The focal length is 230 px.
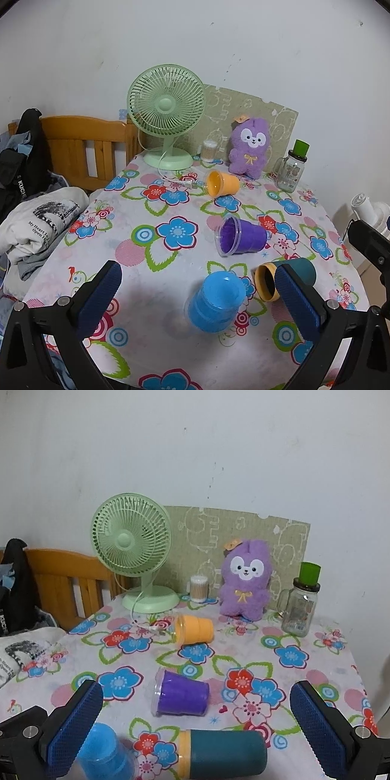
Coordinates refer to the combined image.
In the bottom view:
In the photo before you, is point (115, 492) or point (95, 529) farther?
point (115, 492)

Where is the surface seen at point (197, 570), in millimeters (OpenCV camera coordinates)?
(6, -47, 737)

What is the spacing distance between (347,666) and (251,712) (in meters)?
0.294

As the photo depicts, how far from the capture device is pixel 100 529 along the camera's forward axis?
21.38 inches

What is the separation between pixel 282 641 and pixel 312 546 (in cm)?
29.6

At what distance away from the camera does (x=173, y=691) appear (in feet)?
0.973

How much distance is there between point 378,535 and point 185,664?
665 mm

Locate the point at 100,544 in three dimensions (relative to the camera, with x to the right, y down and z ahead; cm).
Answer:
(-24.1, -11.1, 55.5)

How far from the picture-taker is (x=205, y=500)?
2.162 ft

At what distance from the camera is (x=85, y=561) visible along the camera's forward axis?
2.620ft

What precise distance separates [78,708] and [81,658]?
0.417 m

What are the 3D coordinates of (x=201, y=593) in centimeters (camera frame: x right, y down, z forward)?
(2.0, 2.7, 71.5)

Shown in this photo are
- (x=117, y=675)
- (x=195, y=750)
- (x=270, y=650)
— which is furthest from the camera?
(x=270, y=650)

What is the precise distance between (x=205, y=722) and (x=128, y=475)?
0.739 meters

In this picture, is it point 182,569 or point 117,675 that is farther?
point 182,569

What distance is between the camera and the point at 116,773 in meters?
0.181

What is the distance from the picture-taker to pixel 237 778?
0.216 meters

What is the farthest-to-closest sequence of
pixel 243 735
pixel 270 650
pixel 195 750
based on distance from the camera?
pixel 270 650, pixel 243 735, pixel 195 750

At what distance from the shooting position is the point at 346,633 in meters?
0.645

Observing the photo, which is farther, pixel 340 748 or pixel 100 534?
pixel 100 534

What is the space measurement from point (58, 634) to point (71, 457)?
0.693 m

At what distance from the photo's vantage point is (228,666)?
1.444ft

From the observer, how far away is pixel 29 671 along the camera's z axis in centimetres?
36.9
